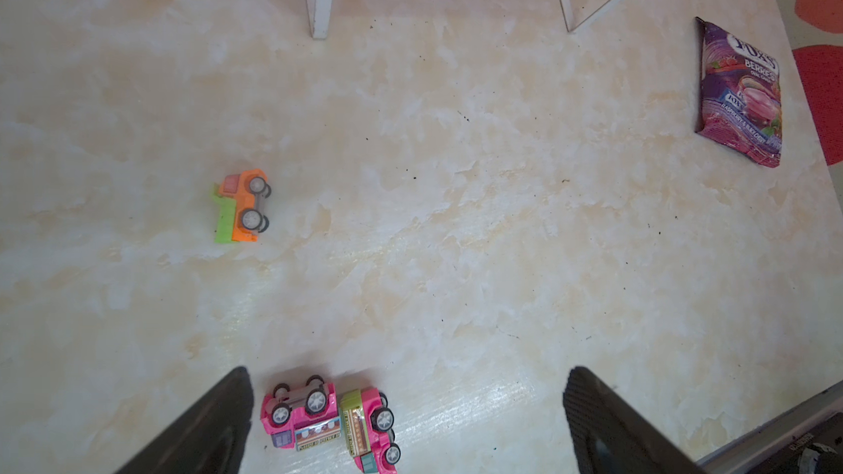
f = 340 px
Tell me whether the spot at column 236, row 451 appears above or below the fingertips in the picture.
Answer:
below
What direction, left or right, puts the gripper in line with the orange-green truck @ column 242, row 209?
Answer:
left
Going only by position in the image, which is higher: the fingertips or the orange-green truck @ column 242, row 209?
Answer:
the orange-green truck @ column 242, row 209
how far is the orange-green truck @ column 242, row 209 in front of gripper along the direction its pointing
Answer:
about 5.3 inches
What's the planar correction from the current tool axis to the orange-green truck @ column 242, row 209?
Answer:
left: 4.3 inches, down: 0.9 inches
